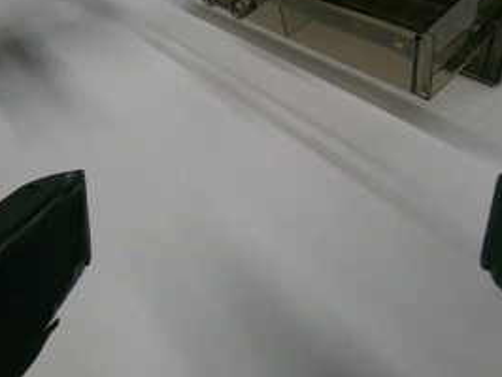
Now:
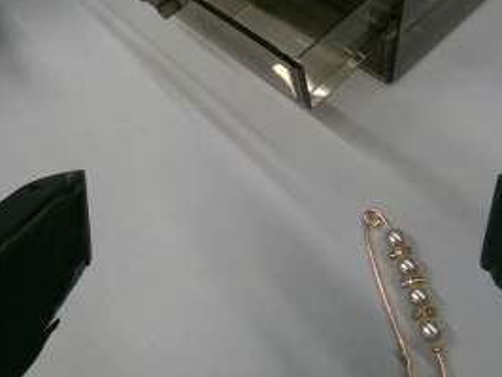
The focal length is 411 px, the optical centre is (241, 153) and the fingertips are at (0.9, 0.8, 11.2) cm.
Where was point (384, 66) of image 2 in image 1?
[487, 67]
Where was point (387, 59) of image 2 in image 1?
[494, 56]
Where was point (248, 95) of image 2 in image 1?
[328, 104]
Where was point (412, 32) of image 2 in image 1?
out of view
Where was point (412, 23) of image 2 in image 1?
out of view
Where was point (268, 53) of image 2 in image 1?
[385, 30]
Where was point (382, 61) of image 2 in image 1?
[485, 61]
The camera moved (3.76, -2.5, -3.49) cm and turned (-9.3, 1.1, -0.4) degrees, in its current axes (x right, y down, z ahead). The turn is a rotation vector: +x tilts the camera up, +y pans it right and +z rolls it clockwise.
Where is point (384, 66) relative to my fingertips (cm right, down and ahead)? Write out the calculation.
In image 1: (487, 67)
Lens distortion: small
Corrected for the turn = (487, 67) rotated by (9.3, -1.1, 0.4) degrees = (489, -2)
Shift in x = 489 - 384 = 105 px
Pixels from centre = 489 - 241 = 248 px
Depth = (focal length * move right - pixels from centre * move ahead) / shift = (411 * 3.76 - 248 * (-3.49)) / 105 = (1545.36 - (-865.52)) / 105 = 2410.88 / 105 = 23.0 cm
Right of the camera = (x - centre x) * depth / focal length = (384 - 241) * 23.0 / 411 = 8.0 cm
Down from the camera = (y - centre y) * depth / focal length = (66 - 153) * 23.0 / 411 = -4.9 cm
Offset = (right, down, depth) - fingertips = (8.0, -4.9, 23.0) - (0.9, 0.8, 11.2) = (7.1, -5.7, 11.8) cm
Between the fingers? no
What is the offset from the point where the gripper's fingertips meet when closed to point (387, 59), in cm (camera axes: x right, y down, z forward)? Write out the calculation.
In image 1: (494, 56)
Lens distortion: small
Corrected for the turn = (494, 56) rotated by (9.3, -1.1, 0.4) degrees = (497, -14)
Shift in x = 497 - 387 = 110 px
Pixels from centre = 497 - 241 = 256 px
Depth = (focal length * move right - pixels from centre * move ahead) / shift = (411 * 3.76 - 256 * (-3.49)) / 110 = (1545.36 - (-893.44)) / 110 = 2438.8 / 110 = 22.2 cm
Right of the camera = (x - centre x) * depth / focal length = (387 - 241) * 22.2 / 411 = 7.9 cm
Down from the camera = (y - centre y) * depth / focal length = (59 - 153) * 22.2 / 411 = -5.1 cm
Offset = (right, down, depth) - fingertips = (7.9, -5.1, 22.2) - (0.9, 0.8, 11.2) = (7.0, -5.9, 11.0) cm
Between the fingers? no
